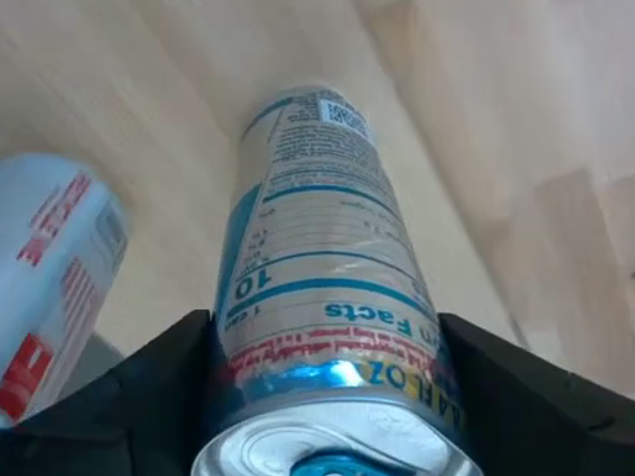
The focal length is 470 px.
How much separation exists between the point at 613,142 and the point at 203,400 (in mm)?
251

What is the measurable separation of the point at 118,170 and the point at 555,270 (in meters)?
0.258

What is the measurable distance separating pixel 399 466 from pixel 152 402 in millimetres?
45

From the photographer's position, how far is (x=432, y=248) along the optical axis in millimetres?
229

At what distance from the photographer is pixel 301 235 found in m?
0.101

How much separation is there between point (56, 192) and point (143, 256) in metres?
0.062

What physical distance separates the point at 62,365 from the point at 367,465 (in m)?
0.106

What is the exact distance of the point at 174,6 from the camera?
0.161 metres

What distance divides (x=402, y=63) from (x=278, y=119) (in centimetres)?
8.7

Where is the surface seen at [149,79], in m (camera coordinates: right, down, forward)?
(-0.063, -0.059, 0.174)

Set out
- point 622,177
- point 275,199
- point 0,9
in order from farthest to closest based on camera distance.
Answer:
point 622,177 → point 0,9 → point 275,199

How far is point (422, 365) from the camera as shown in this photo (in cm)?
8.2

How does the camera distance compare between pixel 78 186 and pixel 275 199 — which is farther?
pixel 78 186

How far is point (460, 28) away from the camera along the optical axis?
21.4cm

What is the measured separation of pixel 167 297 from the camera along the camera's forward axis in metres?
0.238

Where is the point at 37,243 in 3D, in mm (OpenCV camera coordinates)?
(-91, 2, 147)

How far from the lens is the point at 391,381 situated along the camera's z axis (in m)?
0.075

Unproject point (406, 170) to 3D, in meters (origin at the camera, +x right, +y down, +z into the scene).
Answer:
(0.037, -0.028, 0.204)

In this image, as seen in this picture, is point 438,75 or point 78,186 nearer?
point 78,186

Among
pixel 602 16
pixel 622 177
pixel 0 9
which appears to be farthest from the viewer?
pixel 622 177

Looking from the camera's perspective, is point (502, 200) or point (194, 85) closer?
point (194, 85)

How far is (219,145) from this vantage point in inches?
7.53

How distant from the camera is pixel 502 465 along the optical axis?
0.078 meters
